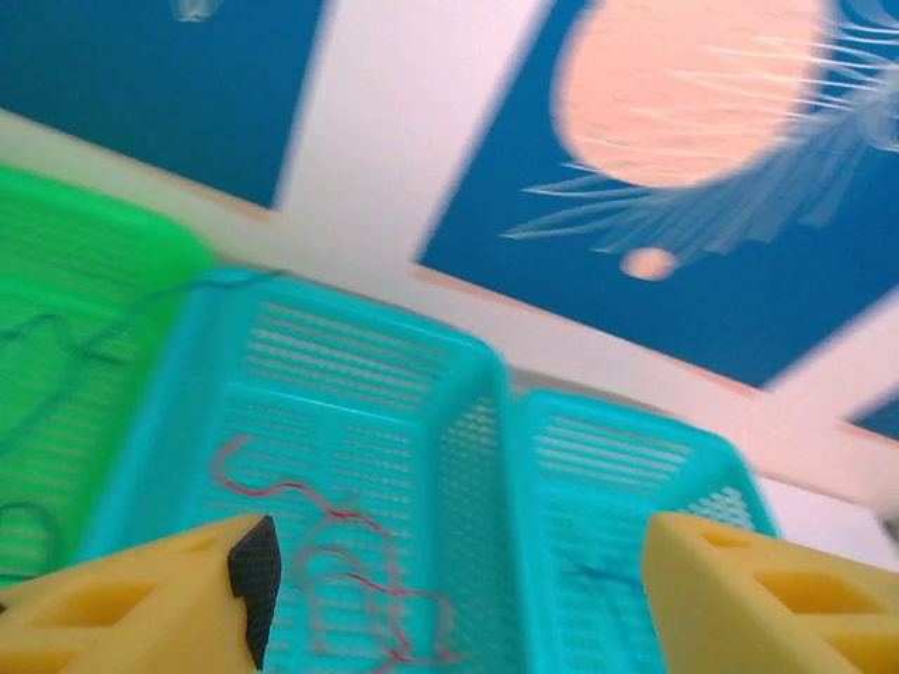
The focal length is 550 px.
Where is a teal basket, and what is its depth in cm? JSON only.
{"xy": [363, 400], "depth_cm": 50.4}
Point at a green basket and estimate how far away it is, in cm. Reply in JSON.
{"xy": [82, 253], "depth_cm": 44.1}
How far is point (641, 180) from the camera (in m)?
0.43
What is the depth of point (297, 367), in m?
0.47
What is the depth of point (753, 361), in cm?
56.9
